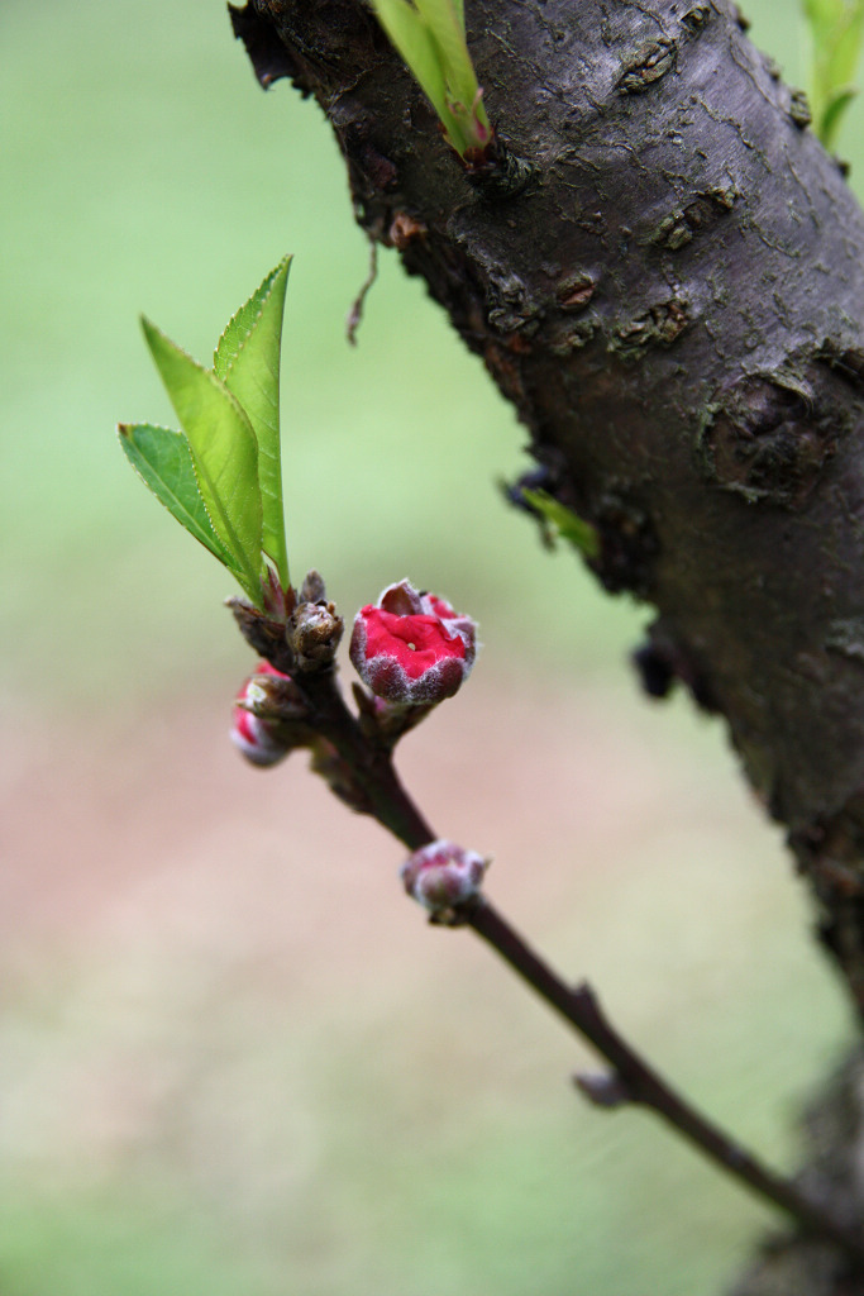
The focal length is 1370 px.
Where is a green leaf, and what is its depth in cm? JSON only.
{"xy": [261, 396], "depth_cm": 11.1}
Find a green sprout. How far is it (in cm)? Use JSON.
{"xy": [224, 443], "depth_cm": 10.5}
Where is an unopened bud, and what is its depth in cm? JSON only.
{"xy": [413, 647], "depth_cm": 12.1}
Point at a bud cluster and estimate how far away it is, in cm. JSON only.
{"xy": [270, 716], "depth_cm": 12.3}
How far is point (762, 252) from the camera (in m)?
0.13
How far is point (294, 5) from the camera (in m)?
0.12
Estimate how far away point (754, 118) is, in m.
0.13
